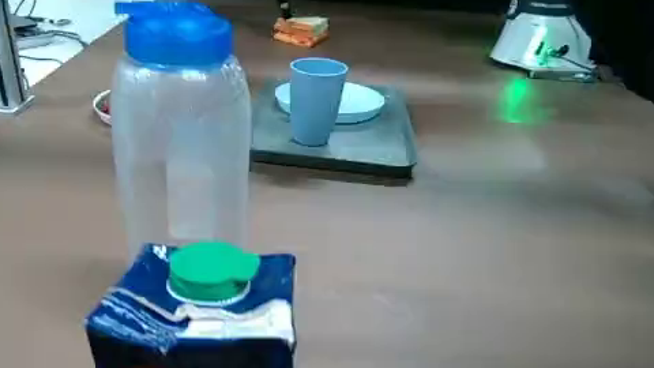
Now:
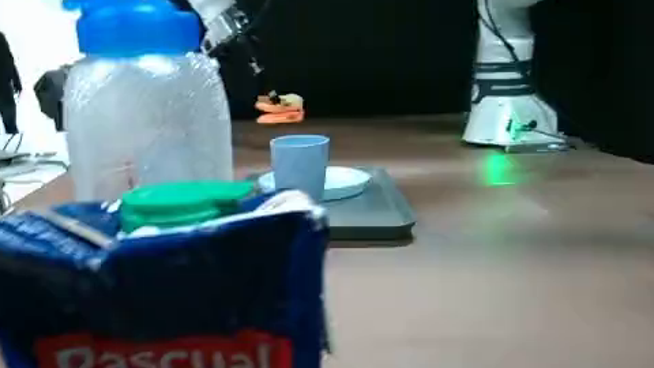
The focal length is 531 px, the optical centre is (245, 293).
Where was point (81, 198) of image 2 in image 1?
[121, 174]
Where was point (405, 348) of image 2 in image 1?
[380, 296]
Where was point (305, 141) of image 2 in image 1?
[326, 65]
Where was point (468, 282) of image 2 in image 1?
[450, 235]
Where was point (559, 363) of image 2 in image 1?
[504, 325]
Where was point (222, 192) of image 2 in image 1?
[239, 272]
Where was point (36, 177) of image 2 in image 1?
[52, 55]
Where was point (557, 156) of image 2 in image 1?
[581, 88]
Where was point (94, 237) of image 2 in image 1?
[159, 312]
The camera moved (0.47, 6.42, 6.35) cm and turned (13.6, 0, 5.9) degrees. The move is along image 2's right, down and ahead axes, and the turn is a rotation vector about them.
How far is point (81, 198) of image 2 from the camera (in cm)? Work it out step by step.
Match in image 1: (121, 174)
Lens distortion: small
Without the rotation = (121, 174) rotated by (-13.6, 0, -5.9) degrees = (119, 315)
Parallax in y = 315 − 198 = 117 px
Pixels from centre = 315 − 293 = 22 px
Depth = (focal length × move down − pixels from centre × move ahead) ÷ parallax = (531 × 6.42 − 22 × 6.35) ÷ 117 = (3409.02 − 139.7) ÷ 117 = 3269.32 ÷ 117 = 27.9 cm
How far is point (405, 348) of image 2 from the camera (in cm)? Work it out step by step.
Match in image 1: (380, 296)
Lens distortion: small
Without the rotation = (380, 296) rotated by (-13.6, 0, -5.9) degrees = (390, 410)
Parallax in y = 410 − 348 = 62 px
Pixels from centre = 410 − 293 = 117 px
Depth = (focal length × move down − pixels from centre × move ahead) ÷ parallax = (531 × 6.42 − 117 × 6.35) ÷ 62 = (3409.02 − 742.95) ÷ 62 = 2666.07 ÷ 62 = 43.0 cm
